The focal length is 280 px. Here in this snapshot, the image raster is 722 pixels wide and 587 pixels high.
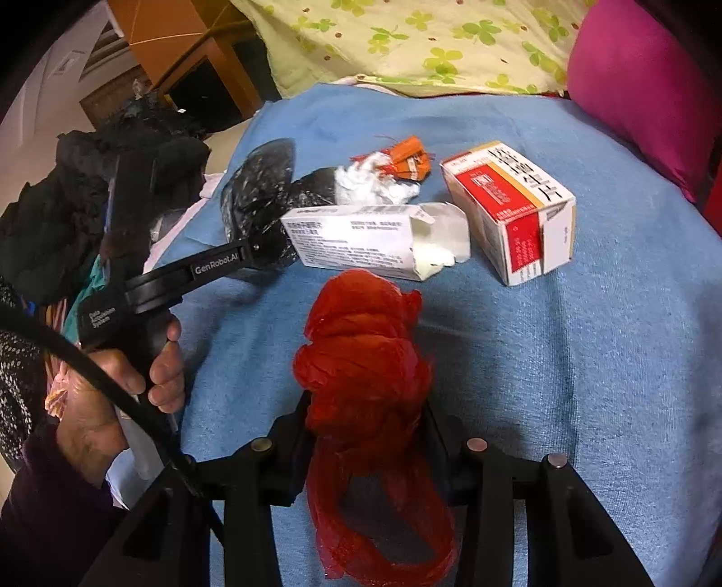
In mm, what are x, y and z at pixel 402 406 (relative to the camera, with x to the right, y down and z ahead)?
(13, 30, 91)

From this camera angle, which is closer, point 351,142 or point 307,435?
point 307,435

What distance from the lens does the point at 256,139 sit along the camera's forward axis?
1.452 feet

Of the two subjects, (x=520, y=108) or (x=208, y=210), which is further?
(x=208, y=210)

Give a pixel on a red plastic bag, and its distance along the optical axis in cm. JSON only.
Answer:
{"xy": [366, 357], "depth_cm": 9.3}

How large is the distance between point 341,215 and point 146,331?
0.465ft

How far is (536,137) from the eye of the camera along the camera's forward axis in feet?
0.71

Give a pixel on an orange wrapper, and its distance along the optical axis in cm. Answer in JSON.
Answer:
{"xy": [409, 156], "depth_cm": 22.0}

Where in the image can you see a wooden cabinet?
[181, 50]

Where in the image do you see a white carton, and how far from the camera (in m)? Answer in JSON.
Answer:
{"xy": [361, 239], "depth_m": 0.155}

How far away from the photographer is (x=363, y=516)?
0.337 ft

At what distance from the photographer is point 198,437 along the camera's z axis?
0.16 m

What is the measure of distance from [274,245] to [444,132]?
0.25 meters

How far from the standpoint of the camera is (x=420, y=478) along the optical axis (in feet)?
0.29

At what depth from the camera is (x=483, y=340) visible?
0.13m

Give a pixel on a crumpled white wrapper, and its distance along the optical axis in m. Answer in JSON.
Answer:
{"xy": [375, 181], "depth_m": 0.197}

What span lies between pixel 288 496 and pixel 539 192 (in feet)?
0.51

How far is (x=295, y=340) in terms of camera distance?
6.98 inches

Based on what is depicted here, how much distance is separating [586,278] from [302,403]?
16.3 centimetres

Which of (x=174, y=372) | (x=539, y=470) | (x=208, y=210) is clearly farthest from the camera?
(x=208, y=210)

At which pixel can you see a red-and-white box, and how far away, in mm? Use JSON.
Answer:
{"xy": [510, 208], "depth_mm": 106}

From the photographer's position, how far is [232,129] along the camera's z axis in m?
0.61

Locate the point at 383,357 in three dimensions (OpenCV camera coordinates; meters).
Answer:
(0.006, 0.013, 0.093)
